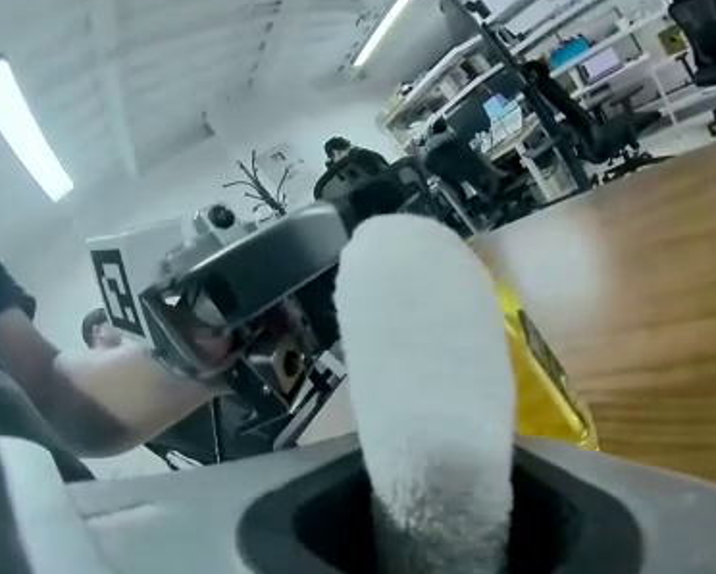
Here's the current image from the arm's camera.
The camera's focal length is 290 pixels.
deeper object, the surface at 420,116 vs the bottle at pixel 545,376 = The surface at 420,116
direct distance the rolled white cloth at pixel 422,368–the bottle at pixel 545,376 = 0.11 m
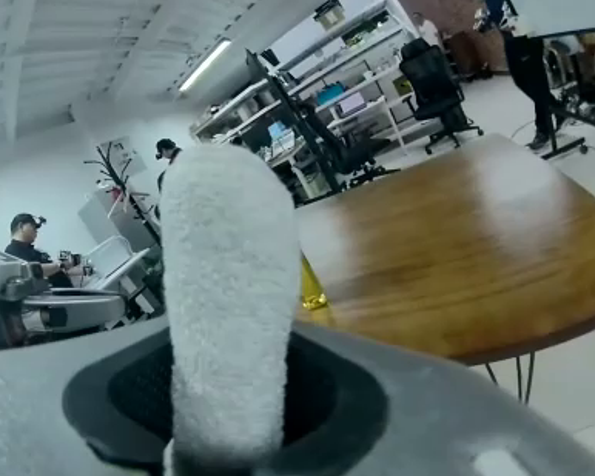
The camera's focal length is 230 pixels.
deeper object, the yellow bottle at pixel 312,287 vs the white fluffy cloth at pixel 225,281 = The yellow bottle
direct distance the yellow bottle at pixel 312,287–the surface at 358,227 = 0.23 m
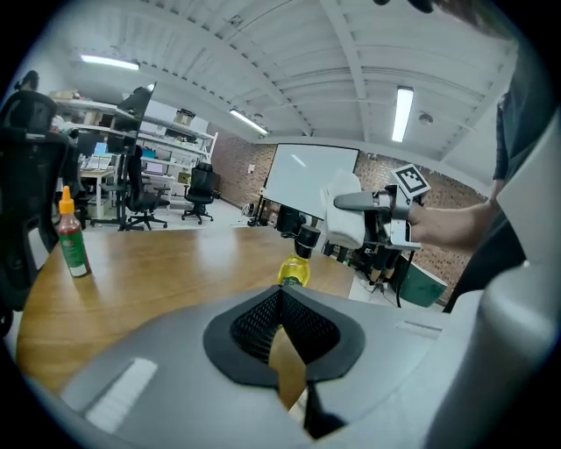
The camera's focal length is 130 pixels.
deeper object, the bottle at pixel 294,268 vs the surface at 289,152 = The surface at 289,152
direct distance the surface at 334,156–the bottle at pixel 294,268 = 1.60 m
